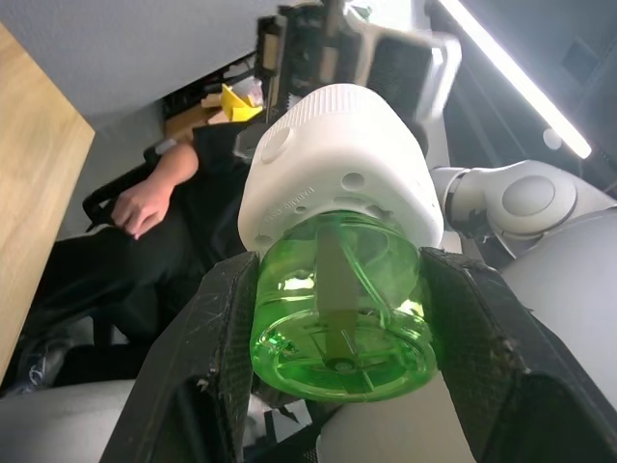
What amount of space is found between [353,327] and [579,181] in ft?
0.950

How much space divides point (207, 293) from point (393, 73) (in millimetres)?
127

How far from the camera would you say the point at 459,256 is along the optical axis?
0.086m

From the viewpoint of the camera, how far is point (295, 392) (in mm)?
98

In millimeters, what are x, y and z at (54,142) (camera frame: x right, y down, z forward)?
(-285, -99, 427)

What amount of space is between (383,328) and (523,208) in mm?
260

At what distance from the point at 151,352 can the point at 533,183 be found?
30.7 cm

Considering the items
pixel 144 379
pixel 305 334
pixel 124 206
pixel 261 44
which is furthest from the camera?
pixel 124 206

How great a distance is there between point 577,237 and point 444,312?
22.4cm

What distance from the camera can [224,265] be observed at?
0.088 m

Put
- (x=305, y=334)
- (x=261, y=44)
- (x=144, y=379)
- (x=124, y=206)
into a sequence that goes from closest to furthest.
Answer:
(x=144, y=379)
(x=305, y=334)
(x=261, y=44)
(x=124, y=206)

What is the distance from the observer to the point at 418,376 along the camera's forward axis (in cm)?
9.1

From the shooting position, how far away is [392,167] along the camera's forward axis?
0.089 metres

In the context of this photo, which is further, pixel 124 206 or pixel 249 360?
pixel 124 206

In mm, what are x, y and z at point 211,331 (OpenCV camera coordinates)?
(-17, 18, 66)

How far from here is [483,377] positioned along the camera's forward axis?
0.066 metres

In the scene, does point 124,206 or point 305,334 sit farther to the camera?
point 124,206

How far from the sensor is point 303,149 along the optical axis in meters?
0.092

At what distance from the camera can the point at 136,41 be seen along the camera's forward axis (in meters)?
0.621

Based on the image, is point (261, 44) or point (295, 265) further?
point (261, 44)

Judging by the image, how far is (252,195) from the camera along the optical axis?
10.1 cm

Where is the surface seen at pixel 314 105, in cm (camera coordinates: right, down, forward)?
(0.2, -3.4, 10.6)

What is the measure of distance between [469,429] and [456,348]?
1.5 centimetres
